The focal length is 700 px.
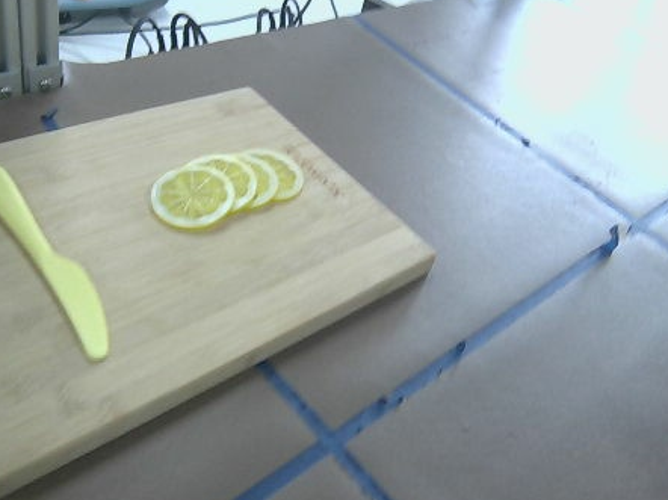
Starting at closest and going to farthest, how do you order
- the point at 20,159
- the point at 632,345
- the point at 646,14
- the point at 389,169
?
the point at 20,159 → the point at 632,345 → the point at 389,169 → the point at 646,14

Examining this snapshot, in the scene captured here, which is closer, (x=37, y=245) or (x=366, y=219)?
(x=37, y=245)

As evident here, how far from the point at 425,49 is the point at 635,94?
0.270 metres

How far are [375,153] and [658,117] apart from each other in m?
0.405

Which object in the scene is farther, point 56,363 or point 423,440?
point 423,440

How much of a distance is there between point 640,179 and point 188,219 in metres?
0.479

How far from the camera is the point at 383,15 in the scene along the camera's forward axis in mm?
864

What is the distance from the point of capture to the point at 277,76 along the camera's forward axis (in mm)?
696

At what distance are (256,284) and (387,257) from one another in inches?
4.09

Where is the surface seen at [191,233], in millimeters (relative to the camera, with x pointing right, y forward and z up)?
(-96, 472, 11)

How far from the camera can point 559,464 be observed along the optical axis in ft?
1.406

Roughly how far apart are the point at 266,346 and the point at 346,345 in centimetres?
6.2

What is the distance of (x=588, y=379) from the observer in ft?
1.606

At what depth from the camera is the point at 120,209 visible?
47.3 centimetres

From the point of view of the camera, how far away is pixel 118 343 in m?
0.393

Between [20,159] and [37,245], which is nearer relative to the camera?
[37,245]

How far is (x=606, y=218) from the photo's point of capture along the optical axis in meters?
0.649

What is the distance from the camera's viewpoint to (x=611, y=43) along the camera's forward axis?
3.198ft

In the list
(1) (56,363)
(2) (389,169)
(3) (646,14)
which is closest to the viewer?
(1) (56,363)

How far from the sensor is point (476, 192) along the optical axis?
2.065ft

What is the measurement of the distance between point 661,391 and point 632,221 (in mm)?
206

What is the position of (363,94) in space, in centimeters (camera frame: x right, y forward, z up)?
(2.9, 71.1, 15.6)

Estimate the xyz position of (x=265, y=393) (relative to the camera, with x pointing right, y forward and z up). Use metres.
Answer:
(-0.041, 0.415, -0.085)
